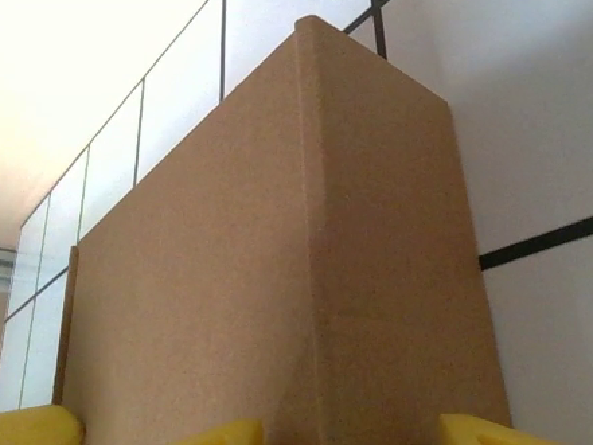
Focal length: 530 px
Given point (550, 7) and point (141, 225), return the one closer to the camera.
Point (550, 7) is closest.

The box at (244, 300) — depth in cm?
About 11 cm.

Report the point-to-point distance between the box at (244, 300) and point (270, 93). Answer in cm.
Around 5 cm, point to point.

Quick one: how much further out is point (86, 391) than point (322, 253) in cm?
8 cm.

